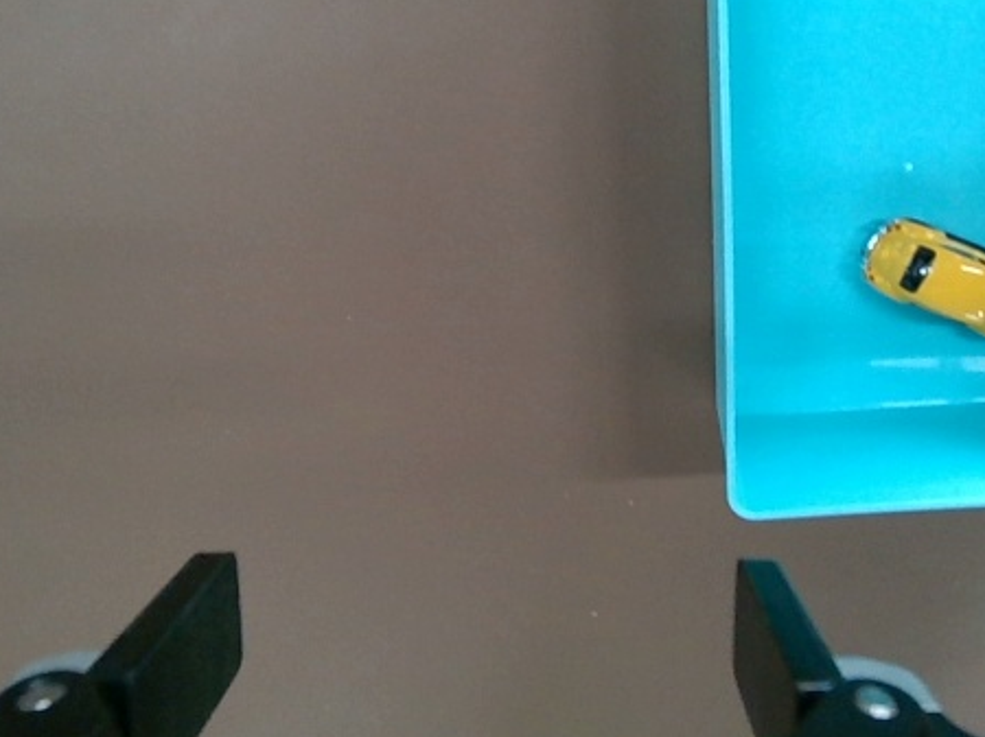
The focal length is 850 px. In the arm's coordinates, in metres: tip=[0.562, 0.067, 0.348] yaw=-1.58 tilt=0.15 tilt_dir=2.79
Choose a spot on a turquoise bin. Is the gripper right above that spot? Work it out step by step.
Turquoise bin: at (979, 27)
Spot straight below the gripper: (554, 221)
Gap right in the picture ≈ 0.237 m
Gap up in the picture ≈ 0.109 m
Picture right, in the arm's axes = (cos(yaw), sin(yaw)) = (cos(-1.58), sin(-1.58)) = (-0.009, -1.000)
Picture up, in the arm's axes = (-sin(yaw), cos(yaw)) = (1.000, -0.009)
Move = gap right × picture right + gap up × picture up = 0.237 × (-0.009, -1.000) + 0.109 × (1.000, -0.009) = (0.107, -0.238) m
New position = tip + move = (0.562, 0.067) + (0.107, -0.238) = (0.669, -0.171) m
Length of the move = √(0.107² + (-0.238)²) = 0.261 m
Lined up (within 0.02 m)? 0.261 ≥ 0.02, so no
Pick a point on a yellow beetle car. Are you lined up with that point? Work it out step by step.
Yellow beetle car: at (922, 265)
Spot straight below the gripper: (554, 221)
Gap right in the picture ≈ 0.207 m
Gap up in the picture ≈ -0.020 m
Picture right, in the arm's axes = (cos(yaw), sin(yaw)) = (cos(-1.58), sin(-1.58)) = (-0.009, -1.000)
Picture up, in the arm's axes = (-sin(yaw), cos(yaw)) = (1.000, -0.009)
Move = gap right × picture right + gap up × picture up = 0.207 × (-0.009, -1.000) + (-0.020) × (1.000, -0.009) = (-0.022, -0.207) m
New position = tip + move = (0.562, 0.067) + (-0.022, -0.207) = (0.540, -0.140) m
Length of the move = √((-0.022)² + (-0.207)²) = 0.208 m
Lined up (within 0.02 m)? 0.208 ≥ 0.02, so no
